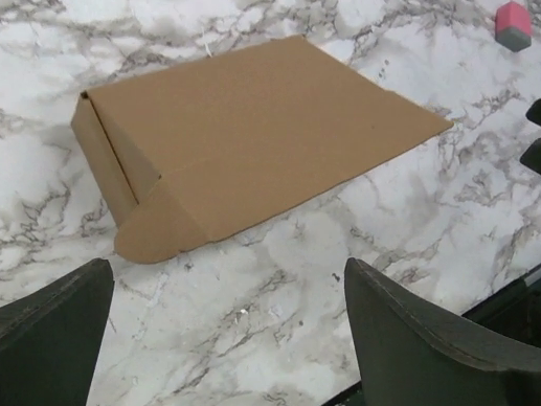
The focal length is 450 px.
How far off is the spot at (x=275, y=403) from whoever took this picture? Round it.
0.35 meters
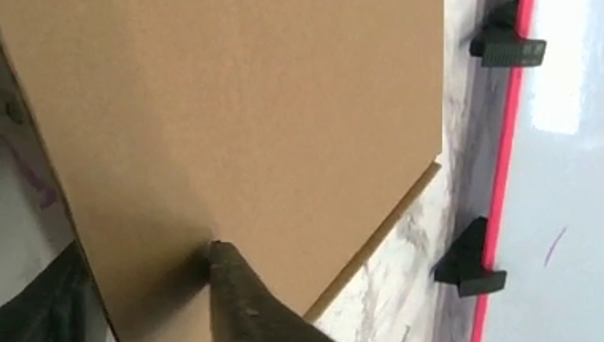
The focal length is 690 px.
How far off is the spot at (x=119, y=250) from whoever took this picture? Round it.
0.12 meters
